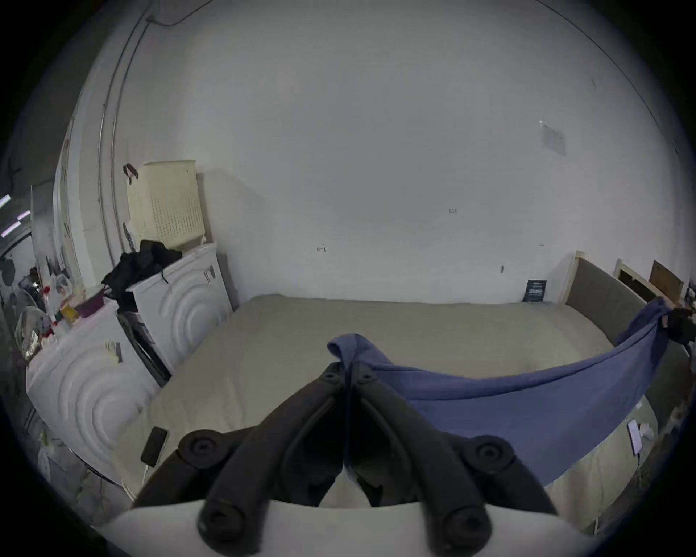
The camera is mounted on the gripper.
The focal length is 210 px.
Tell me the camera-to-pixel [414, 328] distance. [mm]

Looks like 832 millimetres.

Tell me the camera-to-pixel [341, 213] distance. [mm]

Looks like 942 millimetres.

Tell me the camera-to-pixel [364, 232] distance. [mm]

Looks like 964 millimetres.

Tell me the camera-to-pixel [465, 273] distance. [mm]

Looks like 966 millimetres.

